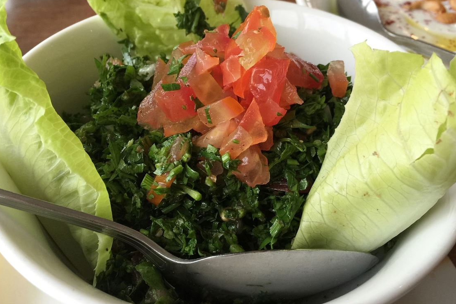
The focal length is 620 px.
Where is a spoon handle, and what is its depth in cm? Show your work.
Pixel: (422, 47)
Edges: (385, 34), (452, 58)
Size in the image = √((452 − 385)² + (58 − 34)²) = 71 px
Real size ≈ 3.4 cm
Depth = focal length × real size / size in the image = 620 × 3.4 / 71 = 29.7 cm
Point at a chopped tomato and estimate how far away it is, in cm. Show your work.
Pixel: (219, 111)
Edges: (199, 117), (240, 104)
Size in the image = √((240 − 199)² + (117 − 104)²) = 43 px
Real size ≈ 1.4 cm
Depth = focal length × real size / size in the image = 620 × 1.4 / 43 = 20.2 cm
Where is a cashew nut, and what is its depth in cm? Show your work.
Pixel: (426, 6)
Edges: (403, 5), (444, 7)
Size in the image = √((444 − 403)² + (7 − 5)²) = 41 px
Real size ≈ 2.2 cm
Depth = focal length × real size / size in the image = 620 × 2.2 / 41 = 33.3 cm
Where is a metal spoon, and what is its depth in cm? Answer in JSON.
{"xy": [370, 17], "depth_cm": 32.0}
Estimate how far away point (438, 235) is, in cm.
17.9
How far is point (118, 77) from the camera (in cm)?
21.9
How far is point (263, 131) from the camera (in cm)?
19.6
